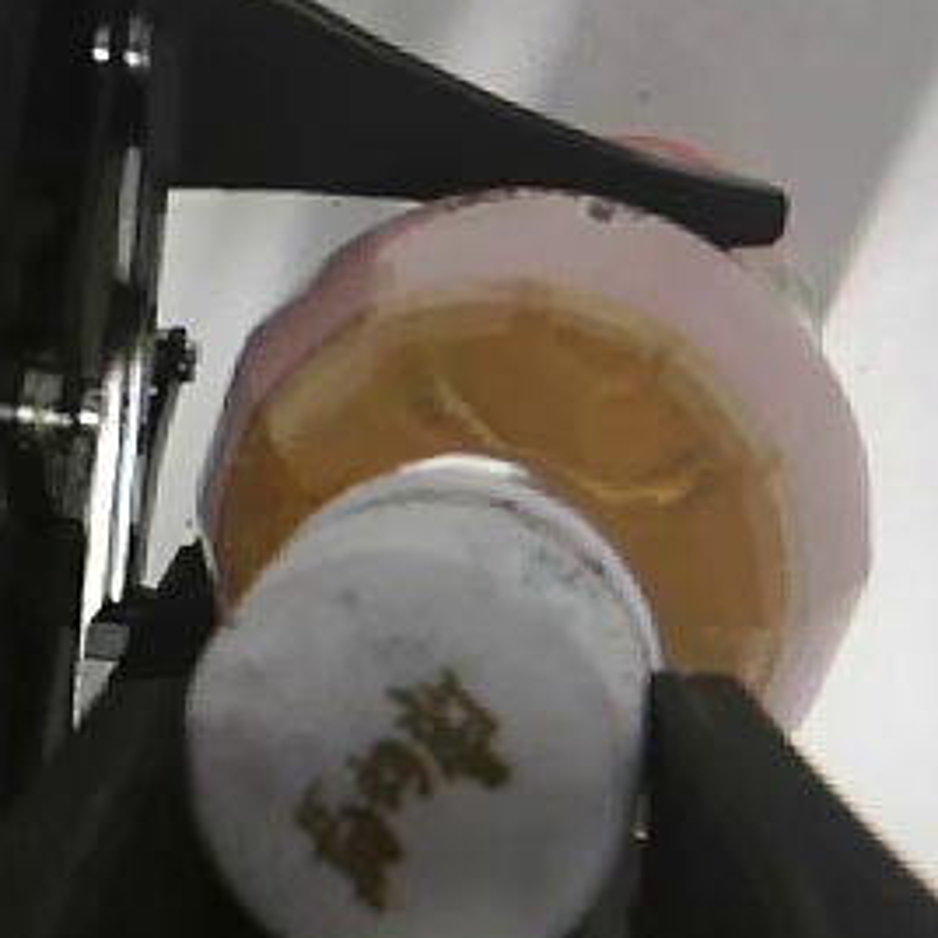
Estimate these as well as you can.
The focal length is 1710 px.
**Question:** How wide should I open the fingers to get around the cap, in centimeters? Just the number.
**Answer:** 2.8

